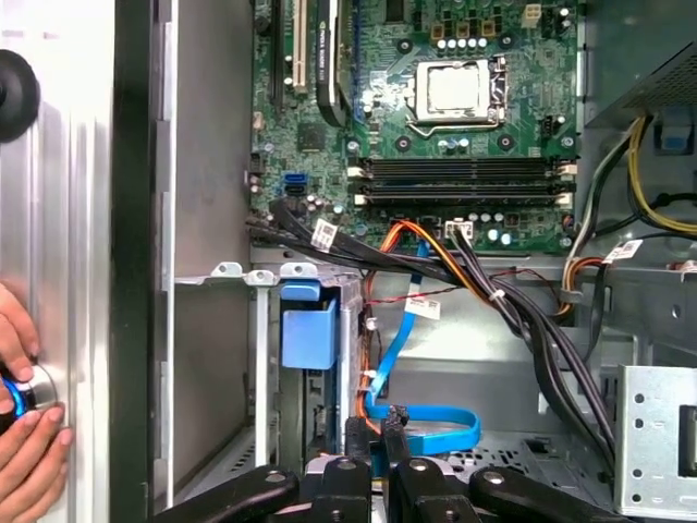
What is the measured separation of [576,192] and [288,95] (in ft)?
0.75

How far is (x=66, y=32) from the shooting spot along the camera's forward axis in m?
0.39

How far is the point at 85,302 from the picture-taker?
385 millimetres

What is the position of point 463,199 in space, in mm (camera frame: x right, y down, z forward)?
(82, -48, 306)

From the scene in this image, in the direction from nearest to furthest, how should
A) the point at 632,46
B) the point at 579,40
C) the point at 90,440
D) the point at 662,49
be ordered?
the point at 662,49 < the point at 632,46 < the point at 579,40 < the point at 90,440

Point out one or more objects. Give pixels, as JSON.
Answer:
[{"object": "looped blue data cable", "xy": [430, 430]}]

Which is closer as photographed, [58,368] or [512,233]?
[512,233]

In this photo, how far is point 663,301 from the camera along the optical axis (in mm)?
201

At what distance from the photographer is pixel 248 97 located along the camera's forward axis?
34.1 cm

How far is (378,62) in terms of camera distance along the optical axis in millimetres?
329

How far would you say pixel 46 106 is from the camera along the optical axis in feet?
1.28

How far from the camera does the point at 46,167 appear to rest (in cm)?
39.0

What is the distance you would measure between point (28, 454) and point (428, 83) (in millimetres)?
446

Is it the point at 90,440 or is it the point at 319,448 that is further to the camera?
the point at 90,440

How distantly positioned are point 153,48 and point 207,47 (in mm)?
95

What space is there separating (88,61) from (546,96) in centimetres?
38.8

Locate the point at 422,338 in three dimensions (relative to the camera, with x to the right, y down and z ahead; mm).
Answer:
(60, 56, 344)

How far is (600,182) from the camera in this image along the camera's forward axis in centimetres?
30.3
